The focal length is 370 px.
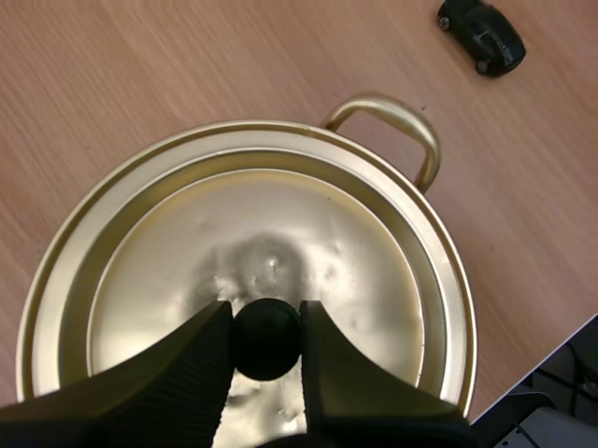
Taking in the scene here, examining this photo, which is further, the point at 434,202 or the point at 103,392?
the point at 434,202

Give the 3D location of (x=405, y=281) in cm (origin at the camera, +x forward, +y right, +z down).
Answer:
(15.9, 4.4, 2.6)

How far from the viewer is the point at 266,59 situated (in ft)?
0.790

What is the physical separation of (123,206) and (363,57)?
0.188m

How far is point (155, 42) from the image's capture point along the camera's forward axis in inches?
9.21

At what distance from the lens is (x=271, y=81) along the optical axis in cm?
23.9

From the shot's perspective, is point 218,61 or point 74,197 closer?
point 74,197

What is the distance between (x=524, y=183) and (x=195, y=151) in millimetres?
218

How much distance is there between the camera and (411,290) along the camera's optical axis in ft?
0.520

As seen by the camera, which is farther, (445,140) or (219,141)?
(445,140)

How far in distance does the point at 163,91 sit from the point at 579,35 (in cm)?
30.5

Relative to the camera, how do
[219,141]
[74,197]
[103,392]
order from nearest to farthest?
[103,392], [219,141], [74,197]

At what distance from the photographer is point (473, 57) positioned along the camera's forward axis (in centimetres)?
25.3

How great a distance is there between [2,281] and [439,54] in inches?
12.21

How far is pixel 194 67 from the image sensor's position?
234mm

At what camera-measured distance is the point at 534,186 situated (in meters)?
0.248

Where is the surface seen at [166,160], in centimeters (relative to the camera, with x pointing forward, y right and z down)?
(14.8, -5.7, -2.6)

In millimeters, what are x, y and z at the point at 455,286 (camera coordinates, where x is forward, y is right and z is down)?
(152, 63, 26)

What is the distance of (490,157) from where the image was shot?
0.812ft

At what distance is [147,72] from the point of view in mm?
230

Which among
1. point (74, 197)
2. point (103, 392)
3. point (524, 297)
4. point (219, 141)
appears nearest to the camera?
point (103, 392)

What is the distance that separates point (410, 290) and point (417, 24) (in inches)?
7.94

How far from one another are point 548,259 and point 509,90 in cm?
12.2
